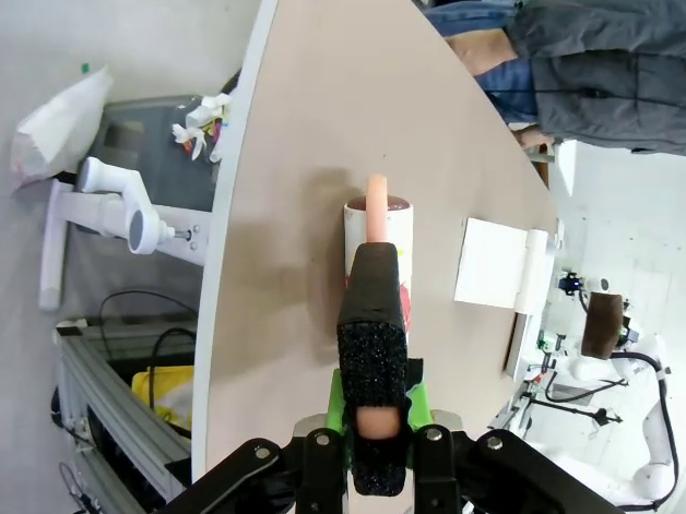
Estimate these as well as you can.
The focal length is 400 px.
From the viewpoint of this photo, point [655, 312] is 2802 millimetres away.
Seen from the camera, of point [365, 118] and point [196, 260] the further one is point [196, 260].
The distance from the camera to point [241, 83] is 193 millimetres.
